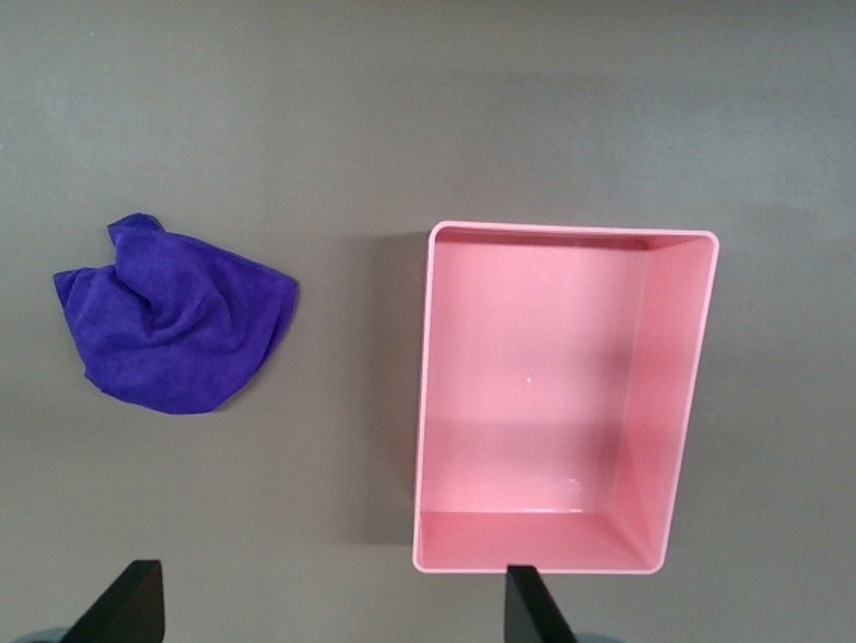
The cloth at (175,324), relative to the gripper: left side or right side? left
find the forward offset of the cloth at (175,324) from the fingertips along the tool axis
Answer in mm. about 391 millimeters
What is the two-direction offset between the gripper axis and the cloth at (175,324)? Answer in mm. left 176 millimeters, up 52 millimeters
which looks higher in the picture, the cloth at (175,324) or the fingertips the cloth at (175,324)
